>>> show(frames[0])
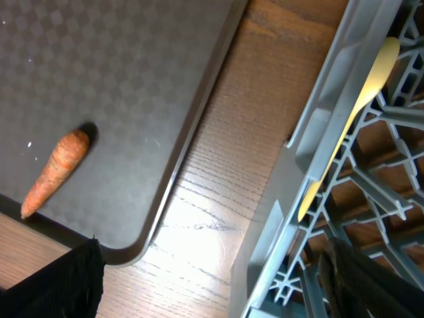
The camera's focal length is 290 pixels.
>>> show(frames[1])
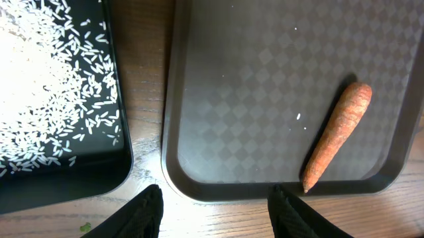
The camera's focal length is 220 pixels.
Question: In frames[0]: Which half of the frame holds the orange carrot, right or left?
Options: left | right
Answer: left

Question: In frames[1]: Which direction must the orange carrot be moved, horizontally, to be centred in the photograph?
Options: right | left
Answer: left

